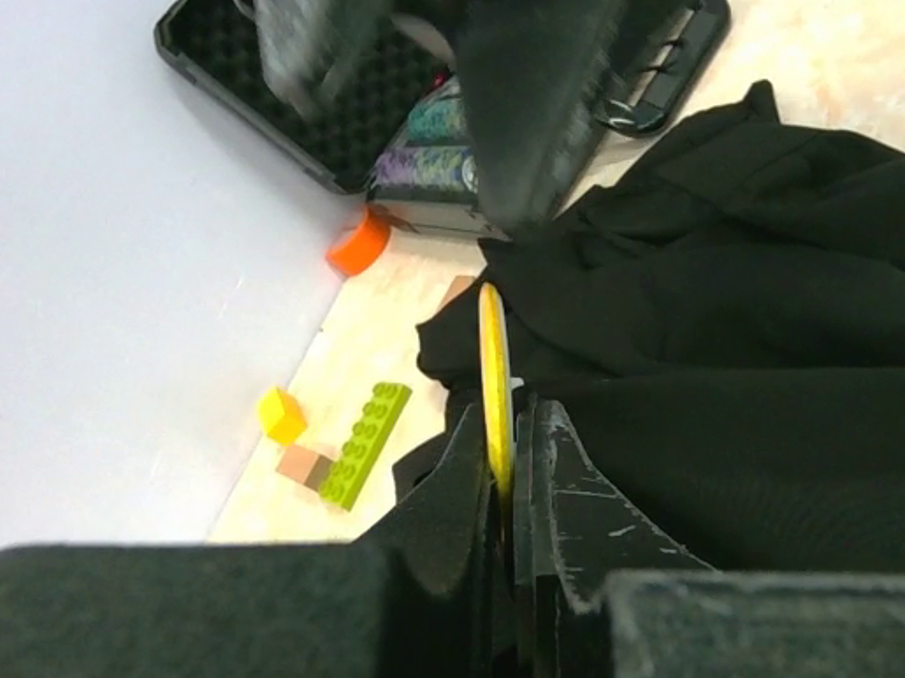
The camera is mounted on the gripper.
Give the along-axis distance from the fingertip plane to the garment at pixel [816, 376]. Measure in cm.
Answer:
Looking down the gripper's axis, the fingertips are behind the garment at pixel [816, 376] by 8.9 cm.
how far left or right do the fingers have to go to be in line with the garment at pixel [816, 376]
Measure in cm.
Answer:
Taken left-right from the claw, the garment at pixel [816, 376] is located 11.3 cm to the right.
